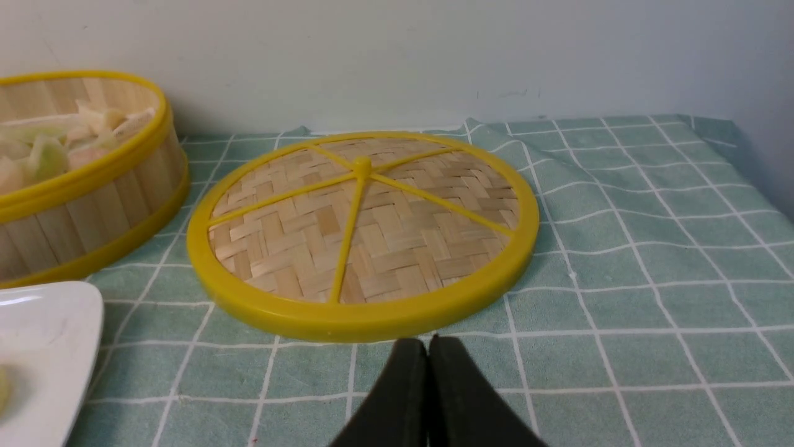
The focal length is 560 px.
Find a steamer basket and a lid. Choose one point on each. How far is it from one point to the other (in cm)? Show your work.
Steamer basket: at (87, 205), depth ≈ 37.9 cm
Lid: at (363, 236), depth ≈ 37.1 cm
Difference across the image ≈ 18.7 cm
Depth difference = 37.9 - 37.1 = 0.8 cm
Distance = sqrt(difference across the image^2 + depth difference^2) = sqrt(18.7^2 + 0.8^2) = 18.7 cm
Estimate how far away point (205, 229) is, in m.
0.41
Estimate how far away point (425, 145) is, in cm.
48.0
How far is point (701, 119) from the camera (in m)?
0.56
